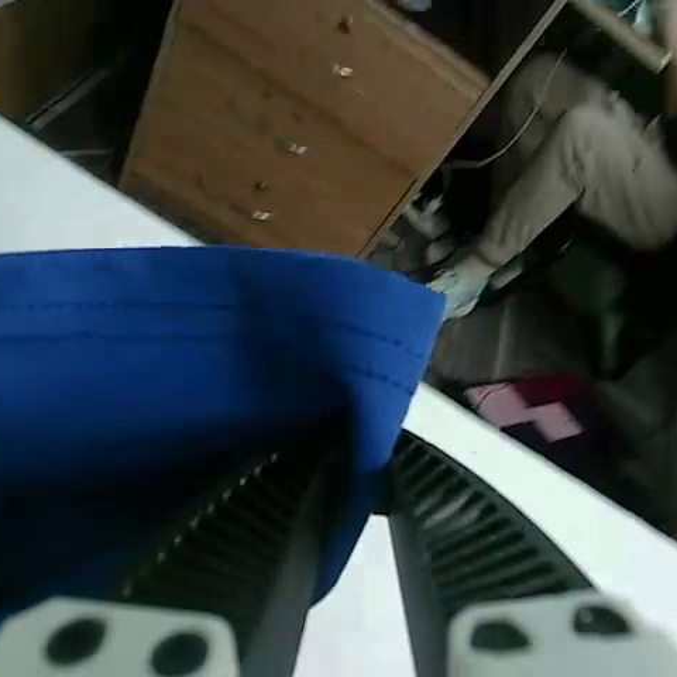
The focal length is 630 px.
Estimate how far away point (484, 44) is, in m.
1.313
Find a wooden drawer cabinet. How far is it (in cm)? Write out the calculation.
Pixel: (301, 114)
Endpoints: (153, 74), (438, 164)
Size in the image = sqrt((438 - 153)^2 + (164 - 74)^2) = 299 px
Real size: about 60.8 cm
Depth = focal length * real size / size in the image = 630 * 60.8 / 299 = 128.1 cm
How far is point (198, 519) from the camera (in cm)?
10.0
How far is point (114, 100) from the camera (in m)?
1.652
